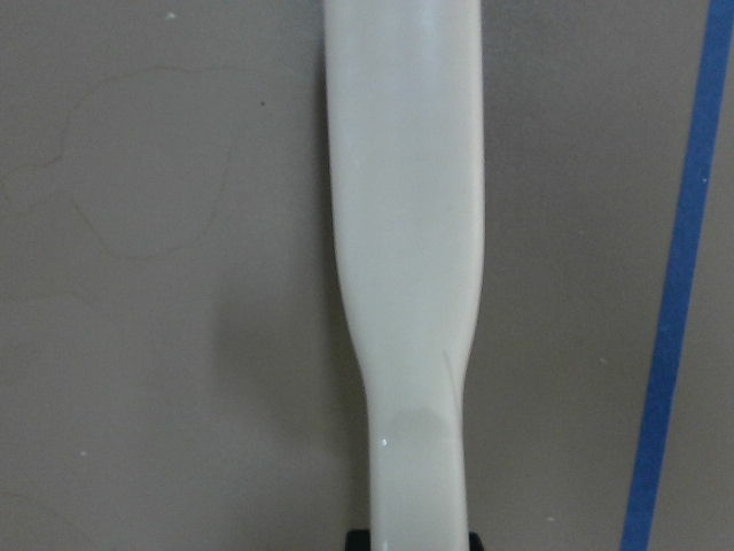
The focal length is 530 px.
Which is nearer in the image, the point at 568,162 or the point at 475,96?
the point at 475,96

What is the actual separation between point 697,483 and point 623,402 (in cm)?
4.2

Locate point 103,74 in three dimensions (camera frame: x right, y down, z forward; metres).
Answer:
(-0.096, -0.073, 0.193)

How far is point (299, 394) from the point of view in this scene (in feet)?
0.64

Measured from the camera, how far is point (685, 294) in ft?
0.64

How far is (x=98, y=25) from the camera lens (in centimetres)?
19.2

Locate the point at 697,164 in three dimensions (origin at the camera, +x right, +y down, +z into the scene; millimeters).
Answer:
(120, -40, 193)

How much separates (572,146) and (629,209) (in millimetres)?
31

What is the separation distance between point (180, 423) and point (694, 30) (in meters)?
0.24

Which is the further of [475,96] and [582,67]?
[582,67]

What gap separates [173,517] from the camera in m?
0.20

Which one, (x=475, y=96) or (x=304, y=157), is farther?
(x=304, y=157)

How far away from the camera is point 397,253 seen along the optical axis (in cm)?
15.3

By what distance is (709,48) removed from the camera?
192 mm

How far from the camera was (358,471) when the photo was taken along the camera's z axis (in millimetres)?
196

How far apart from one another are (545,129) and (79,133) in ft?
0.56

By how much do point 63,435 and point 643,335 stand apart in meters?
0.22

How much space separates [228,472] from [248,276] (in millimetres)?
73

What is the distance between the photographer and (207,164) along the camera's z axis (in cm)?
19.4

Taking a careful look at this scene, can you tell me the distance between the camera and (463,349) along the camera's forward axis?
157 millimetres

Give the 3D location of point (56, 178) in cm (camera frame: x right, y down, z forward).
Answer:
(-11.4, -3.5, 19.4)
